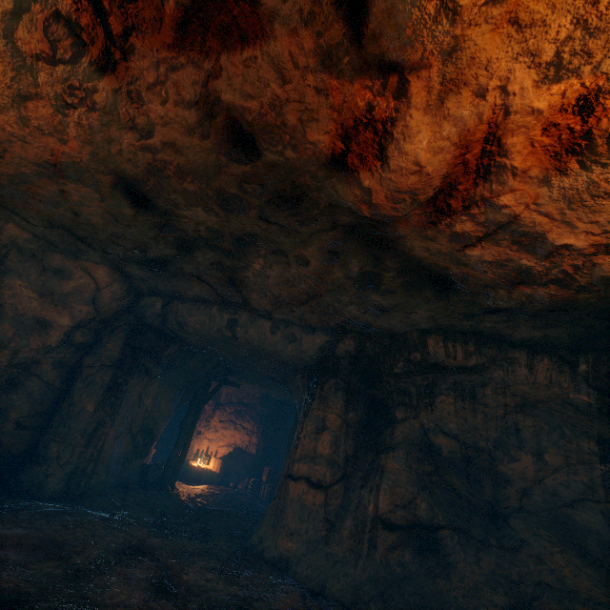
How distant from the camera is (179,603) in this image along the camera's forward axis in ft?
13.6

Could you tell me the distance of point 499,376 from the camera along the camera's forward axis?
253 inches

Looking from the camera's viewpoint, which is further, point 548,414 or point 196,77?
point 548,414

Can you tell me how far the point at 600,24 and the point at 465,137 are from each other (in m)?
0.94

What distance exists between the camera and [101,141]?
352 centimetres

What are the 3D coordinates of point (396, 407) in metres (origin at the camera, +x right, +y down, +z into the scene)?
(2.27, 2.56, 7.62)

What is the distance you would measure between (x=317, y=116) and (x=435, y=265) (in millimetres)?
2781

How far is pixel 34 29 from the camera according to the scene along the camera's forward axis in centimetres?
275

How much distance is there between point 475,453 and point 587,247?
578 centimetres

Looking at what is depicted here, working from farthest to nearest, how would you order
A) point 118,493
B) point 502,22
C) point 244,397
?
1. point 244,397
2. point 118,493
3. point 502,22

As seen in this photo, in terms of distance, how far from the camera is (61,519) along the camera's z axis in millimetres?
5434

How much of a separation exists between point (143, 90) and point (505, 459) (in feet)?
29.8

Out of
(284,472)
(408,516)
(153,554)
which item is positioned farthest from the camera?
(284,472)

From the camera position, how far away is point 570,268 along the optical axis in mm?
3383

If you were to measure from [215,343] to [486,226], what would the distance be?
7.77m

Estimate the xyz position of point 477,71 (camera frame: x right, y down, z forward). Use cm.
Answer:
(129, -174, 228)

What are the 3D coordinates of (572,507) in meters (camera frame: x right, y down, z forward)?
(5.34, 4.05, 6.09)

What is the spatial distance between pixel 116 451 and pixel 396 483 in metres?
7.74

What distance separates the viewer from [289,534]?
6336mm

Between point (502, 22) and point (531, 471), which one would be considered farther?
point (531, 471)

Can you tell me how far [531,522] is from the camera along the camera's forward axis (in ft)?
19.7

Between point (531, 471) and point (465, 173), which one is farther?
point (531, 471)

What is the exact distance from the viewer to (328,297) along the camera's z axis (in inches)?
258
